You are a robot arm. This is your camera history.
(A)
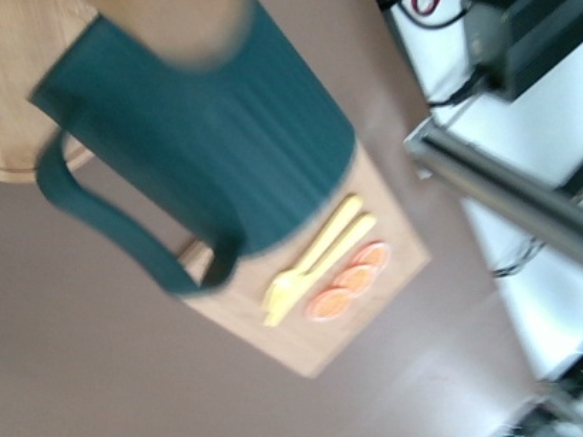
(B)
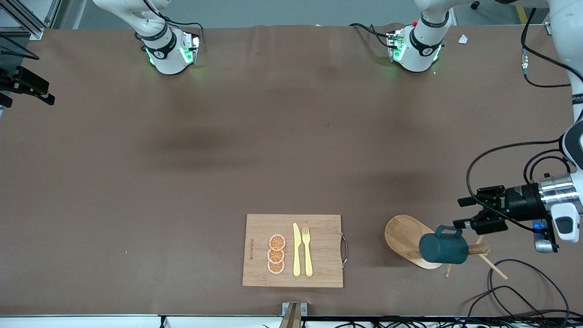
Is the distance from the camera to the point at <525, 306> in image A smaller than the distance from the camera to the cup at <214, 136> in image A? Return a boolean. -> False
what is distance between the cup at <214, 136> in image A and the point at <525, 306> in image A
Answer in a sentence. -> The actual distance between the cup at <214, 136> in image A and the point at <525, 306> in image A is close to 1118 millimeters.
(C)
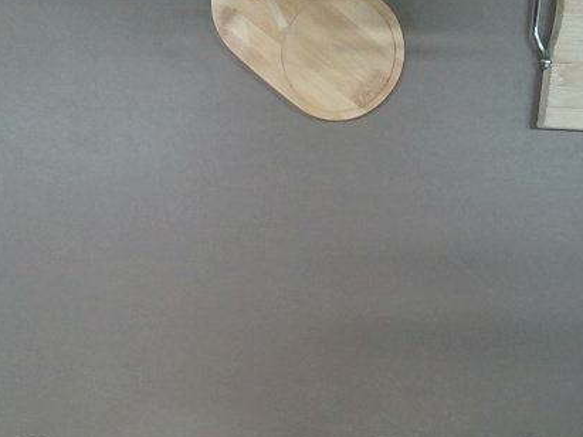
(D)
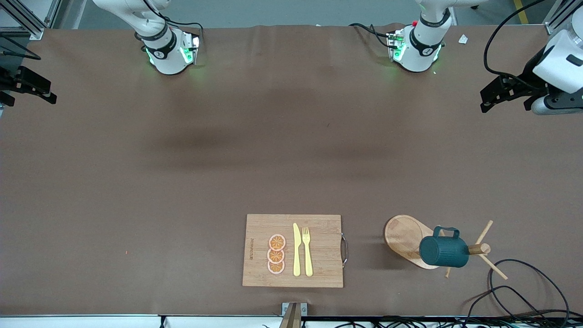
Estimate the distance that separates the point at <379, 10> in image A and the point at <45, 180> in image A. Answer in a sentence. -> The vector from the point at <379, 10> in image A to the point at <45, 180> in image A has a length of 431 millimeters.
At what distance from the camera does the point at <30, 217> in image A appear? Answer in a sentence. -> From the look of it, the point at <30, 217> in image A is 422 millimeters from the camera.
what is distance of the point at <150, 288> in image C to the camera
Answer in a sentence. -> The distance between the camera and the point at <150, 288> in image C comes out to 621 millimeters.
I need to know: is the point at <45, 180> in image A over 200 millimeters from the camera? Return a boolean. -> False
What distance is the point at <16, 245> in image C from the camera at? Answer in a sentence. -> The distance between the lens and the point at <16, 245> in image C is 611 millimeters.
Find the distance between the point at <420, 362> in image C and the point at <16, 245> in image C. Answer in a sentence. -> The actual distance between the point at <420, 362> in image C and the point at <16, 245> in image C is close to 488 millimeters.
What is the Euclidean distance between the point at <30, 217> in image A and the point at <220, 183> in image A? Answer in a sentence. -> From the point at <30, 217> in image A to the point at <220, 183> in image A it is 301 millimeters.
